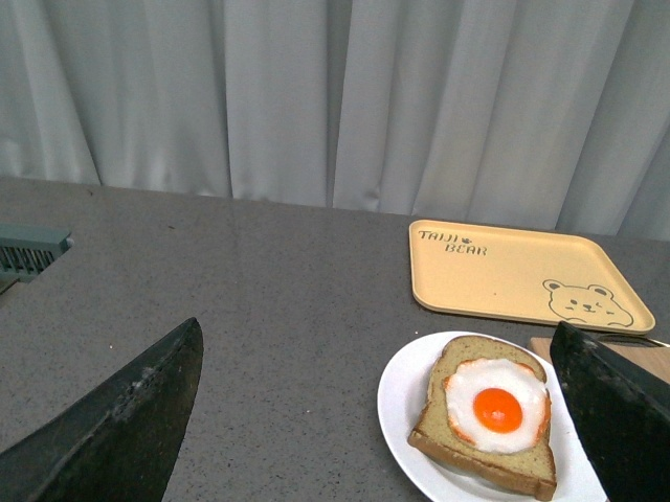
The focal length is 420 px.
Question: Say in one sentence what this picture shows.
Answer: A slice of bread topped with a fried egg sits on a white plate on a dark grey surface, next to a yellow tray with a bear drawn on it.

Question: Quick one: point (169, 56) or point (587, 317), which is farther out from the camera?
Answer: Point (169, 56) is the more distant one.

Question: In this picture, how far from the camera is point (90, 335) (metres)? A rough figure will do.
Answer: The camera is 0.47 m from point (90, 335).

Question: Is the plate at (404, 404) more than 0.2 m from where the picture was taken?
Answer: Yes

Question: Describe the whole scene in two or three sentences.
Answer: A dark grey surface stretches back to a pale grey curtain, with most of the objects on the right side. There, a white round plate holds bread with a fried egg on top, and behind it is a yellow tray printed with a bear face and the words "TAIJI BEAR". Dark gripper fingers come in from both sides, and part of a grey-green object shows at the left edge.

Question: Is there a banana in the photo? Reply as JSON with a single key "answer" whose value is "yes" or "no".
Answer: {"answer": "no"}

